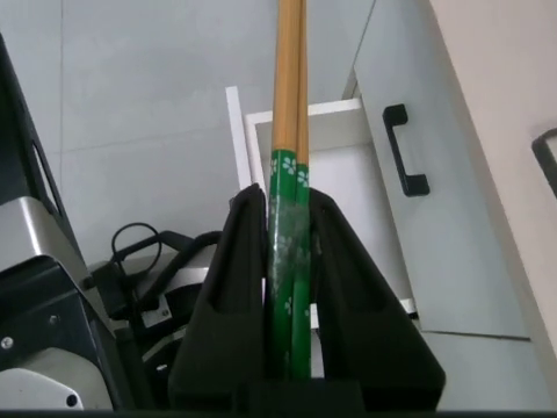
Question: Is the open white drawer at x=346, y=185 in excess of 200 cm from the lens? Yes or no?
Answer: no

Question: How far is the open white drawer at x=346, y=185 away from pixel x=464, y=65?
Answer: 41.2 cm or so.

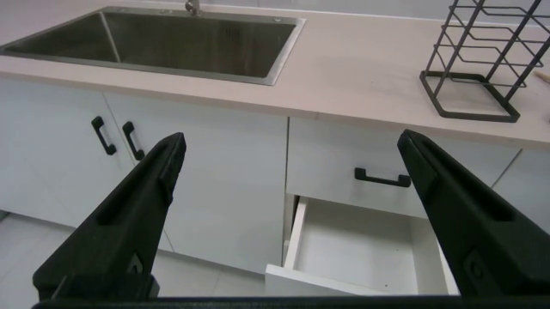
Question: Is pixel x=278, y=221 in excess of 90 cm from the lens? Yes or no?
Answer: no

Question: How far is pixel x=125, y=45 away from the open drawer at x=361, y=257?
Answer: 100.5 cm or so.

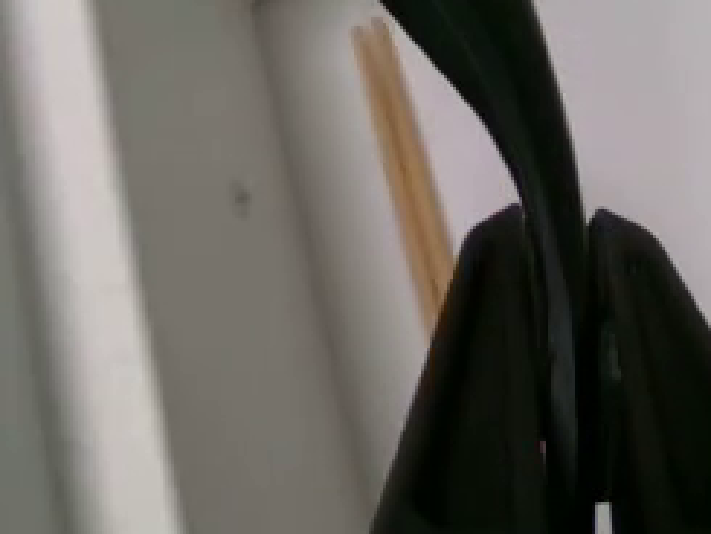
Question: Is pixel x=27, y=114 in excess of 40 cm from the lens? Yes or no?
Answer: no

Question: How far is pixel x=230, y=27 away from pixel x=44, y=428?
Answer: 15.6 cm or so.

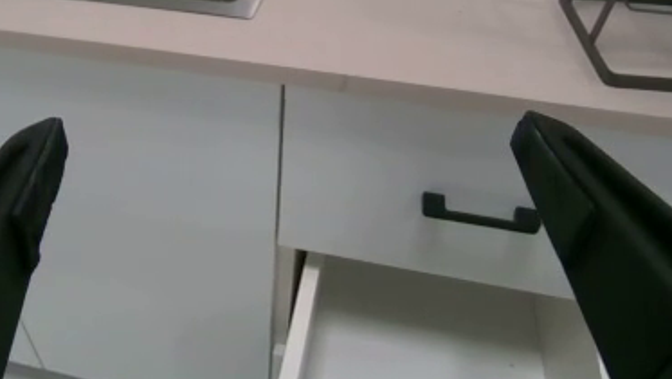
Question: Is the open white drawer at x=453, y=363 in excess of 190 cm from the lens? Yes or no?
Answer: no

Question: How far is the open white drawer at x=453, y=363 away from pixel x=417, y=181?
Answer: 31.5 cm or so.

